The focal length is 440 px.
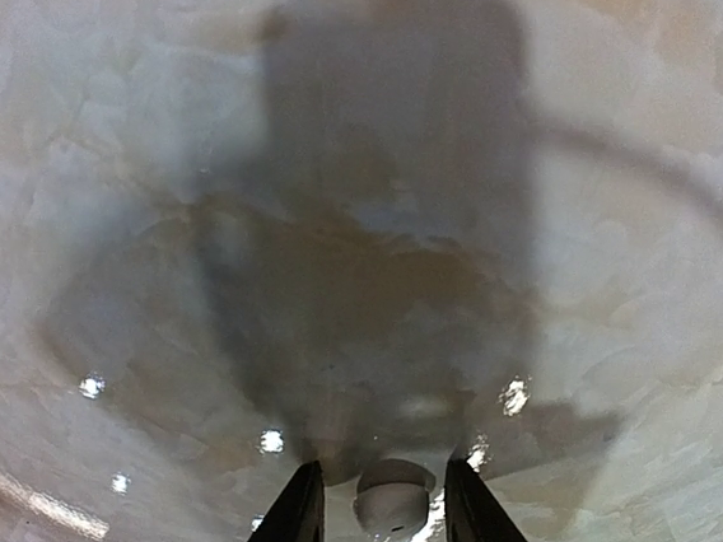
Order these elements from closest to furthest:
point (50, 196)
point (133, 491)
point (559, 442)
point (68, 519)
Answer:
point (50, 196) < point (559, 442) < point (133, 491) < point (68, 519)

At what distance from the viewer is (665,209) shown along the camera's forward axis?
0.06 m

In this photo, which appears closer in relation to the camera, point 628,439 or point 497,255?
point 497,255

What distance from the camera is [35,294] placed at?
0.247 ft

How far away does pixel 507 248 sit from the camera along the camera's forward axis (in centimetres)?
6.5

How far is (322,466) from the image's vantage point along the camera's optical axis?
9.4cm

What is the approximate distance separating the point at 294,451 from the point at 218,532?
5.9cm

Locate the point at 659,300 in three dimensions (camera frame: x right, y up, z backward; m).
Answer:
(0.056, -0.006, -0.068)

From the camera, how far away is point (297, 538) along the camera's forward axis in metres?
0.07

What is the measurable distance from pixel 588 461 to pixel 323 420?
6.7cm

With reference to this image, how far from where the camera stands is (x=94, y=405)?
91 millimetres

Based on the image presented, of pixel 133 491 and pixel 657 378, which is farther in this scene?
pixel 133 491

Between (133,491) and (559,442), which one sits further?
(133,491)

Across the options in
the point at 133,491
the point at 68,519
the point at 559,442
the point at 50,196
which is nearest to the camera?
the point at 50,196

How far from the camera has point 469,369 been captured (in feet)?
0.25

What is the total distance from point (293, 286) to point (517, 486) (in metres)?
0.08

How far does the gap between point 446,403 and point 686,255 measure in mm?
54

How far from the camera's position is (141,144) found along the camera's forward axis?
60 mm

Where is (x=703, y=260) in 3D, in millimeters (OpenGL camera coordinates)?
(64, 2, -64)

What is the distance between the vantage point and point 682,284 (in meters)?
0.07

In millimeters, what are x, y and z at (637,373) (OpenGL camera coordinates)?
(58, -22, -77)

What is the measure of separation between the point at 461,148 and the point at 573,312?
0.118ft
